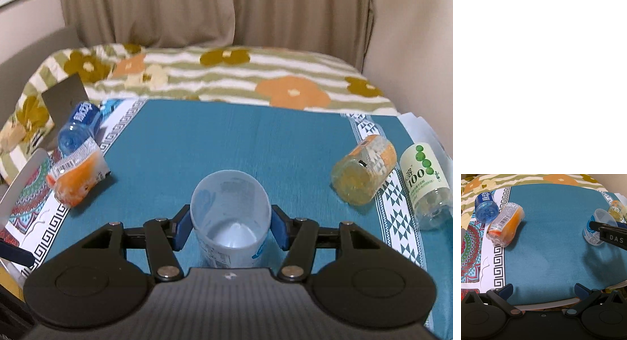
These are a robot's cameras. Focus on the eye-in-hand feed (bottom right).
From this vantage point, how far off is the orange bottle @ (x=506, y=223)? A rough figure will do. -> It's about 16 centimeters away.
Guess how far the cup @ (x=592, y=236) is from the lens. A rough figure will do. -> I'd say 18 centimeters.
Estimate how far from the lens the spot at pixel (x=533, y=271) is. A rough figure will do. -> Estimated at 19 centimeters.
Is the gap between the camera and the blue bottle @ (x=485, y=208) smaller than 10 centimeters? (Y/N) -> N
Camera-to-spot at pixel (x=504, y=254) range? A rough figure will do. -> I'd estimate 20 centimeters.
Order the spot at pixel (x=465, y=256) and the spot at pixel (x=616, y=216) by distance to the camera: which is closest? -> The spot at pixel (x=465, y=256).
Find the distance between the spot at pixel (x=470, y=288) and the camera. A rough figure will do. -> Around 16 centimeters.
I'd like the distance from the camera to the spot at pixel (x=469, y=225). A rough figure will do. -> About 21 centimeters from the camera.
